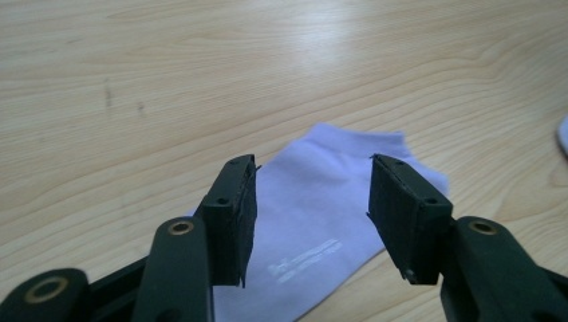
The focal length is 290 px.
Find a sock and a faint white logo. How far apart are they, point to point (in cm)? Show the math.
Sock: pixel (316, 236), depth ≈ 16.5 cm
Faint white logo: pixel (284, 270), depth ≈ 15.3 cm
Gap across the image ≈ 2.3 cm
Depth gap = 16.5 − 15.3 = 1.2 cm
Distance = √(gap across the image² + depth gap²) = √(2.3² + 1.2²) = 2.6 cm
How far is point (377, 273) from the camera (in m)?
0.16
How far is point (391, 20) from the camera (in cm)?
28.7
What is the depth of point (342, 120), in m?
0.21
